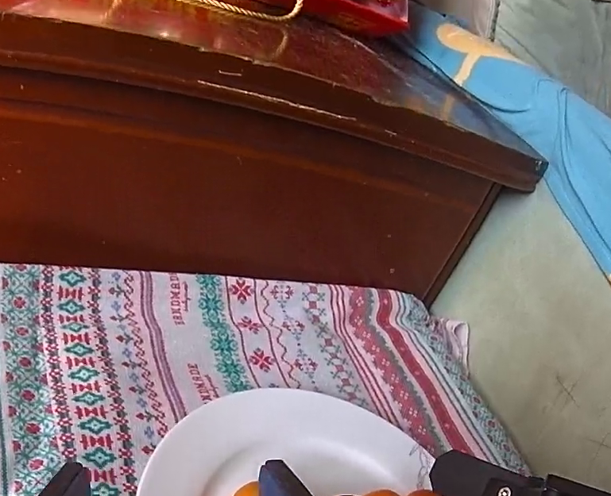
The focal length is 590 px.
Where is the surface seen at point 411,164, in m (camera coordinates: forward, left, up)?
(0.406, -0.074, 0.058)

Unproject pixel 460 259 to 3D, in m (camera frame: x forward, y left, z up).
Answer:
(0.503, -0.135, -0.007)

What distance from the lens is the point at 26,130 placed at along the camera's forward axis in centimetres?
29.5

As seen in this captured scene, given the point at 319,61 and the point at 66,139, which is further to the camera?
the point at 319,61

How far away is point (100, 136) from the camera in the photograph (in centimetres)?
31.5

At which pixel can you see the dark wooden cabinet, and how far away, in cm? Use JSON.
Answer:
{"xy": [175, 166], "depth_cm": 34.4}

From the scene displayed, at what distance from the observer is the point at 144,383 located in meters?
0.303

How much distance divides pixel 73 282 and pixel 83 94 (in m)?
0.111

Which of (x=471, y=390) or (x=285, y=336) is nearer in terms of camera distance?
(x=285, y=336)

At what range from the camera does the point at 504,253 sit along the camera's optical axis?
0.465 metres

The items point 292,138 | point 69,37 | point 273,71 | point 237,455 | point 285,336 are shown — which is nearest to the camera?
point 69,37

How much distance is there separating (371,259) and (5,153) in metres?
0.271

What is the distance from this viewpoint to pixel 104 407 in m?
0.276

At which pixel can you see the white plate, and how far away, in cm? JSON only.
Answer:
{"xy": [301, 428], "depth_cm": 32.2}

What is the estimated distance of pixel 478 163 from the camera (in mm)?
408

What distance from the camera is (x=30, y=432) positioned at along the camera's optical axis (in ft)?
0.817

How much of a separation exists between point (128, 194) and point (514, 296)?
299 millimetres

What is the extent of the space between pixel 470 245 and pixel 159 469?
337 mm

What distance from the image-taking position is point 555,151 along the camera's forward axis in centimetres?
43.3
